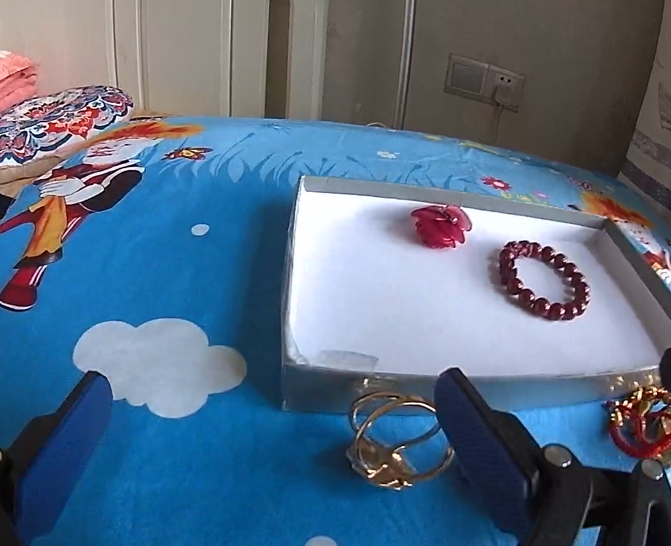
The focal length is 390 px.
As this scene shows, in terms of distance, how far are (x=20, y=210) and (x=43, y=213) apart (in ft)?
0.093

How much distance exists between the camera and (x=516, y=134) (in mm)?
774

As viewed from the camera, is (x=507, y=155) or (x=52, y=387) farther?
(x=507, y=155)

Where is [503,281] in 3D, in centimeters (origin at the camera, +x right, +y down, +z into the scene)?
(11.2, 0.6, 24.5)

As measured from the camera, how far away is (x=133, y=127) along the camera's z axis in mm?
410

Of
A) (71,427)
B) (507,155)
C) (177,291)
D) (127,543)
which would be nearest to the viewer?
(71,427)

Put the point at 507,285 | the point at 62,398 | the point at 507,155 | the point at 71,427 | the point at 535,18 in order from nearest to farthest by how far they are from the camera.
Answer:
the point at 71,427, the point at 62,398, the point at 507,285, the point at 507,155, the point at 535,18

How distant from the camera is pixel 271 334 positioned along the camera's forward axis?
7.68 inches

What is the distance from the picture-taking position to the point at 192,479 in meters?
0.128

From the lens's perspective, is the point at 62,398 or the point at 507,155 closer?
the point at 62,398

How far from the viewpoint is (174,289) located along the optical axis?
0.691ft

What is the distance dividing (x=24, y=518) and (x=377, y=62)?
86.2cm

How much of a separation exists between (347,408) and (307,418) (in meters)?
0.018

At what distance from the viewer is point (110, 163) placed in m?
0.323

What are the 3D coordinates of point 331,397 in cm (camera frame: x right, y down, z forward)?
(-0.1, 5.0, 15.3)

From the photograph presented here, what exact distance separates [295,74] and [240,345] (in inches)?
27.21

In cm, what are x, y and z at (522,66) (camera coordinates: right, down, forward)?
(41.6, -42.7, 68.6)

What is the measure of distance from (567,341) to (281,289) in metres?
0.181

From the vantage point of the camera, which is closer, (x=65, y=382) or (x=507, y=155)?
(x=65, y=382)

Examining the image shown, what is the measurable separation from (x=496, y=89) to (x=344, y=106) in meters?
0.339

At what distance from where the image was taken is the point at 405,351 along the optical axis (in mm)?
195

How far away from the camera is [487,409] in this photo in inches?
3.56

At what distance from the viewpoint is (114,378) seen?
15.6 cm
